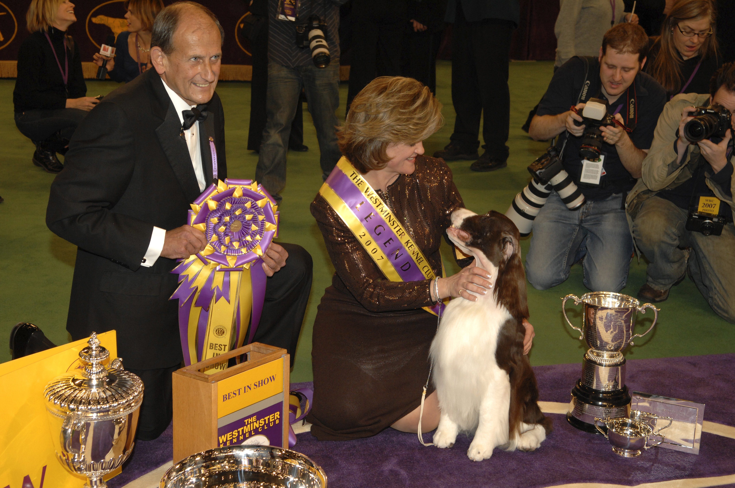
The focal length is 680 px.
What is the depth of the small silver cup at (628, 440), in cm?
260.4
